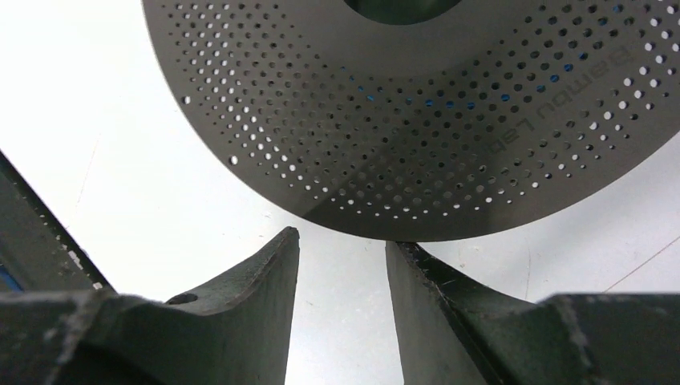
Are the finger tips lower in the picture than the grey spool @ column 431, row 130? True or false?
True.
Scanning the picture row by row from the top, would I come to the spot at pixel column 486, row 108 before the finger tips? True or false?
True.
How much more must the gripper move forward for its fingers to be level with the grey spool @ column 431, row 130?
Close to 0.2 in.
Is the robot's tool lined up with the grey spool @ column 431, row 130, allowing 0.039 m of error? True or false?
false
